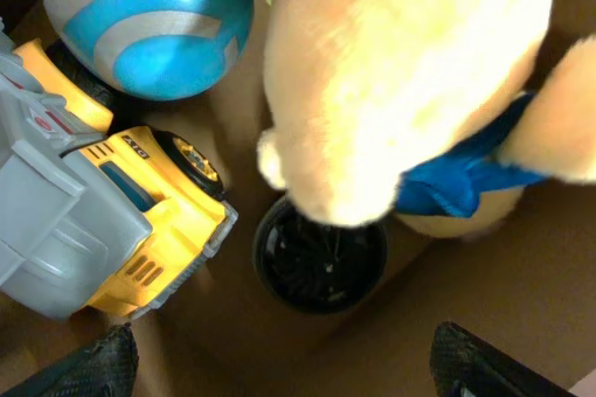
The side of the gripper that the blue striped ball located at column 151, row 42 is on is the left.
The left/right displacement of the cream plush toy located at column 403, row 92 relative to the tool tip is 1 inch to the right.
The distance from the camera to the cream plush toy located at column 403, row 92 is 3 inches.
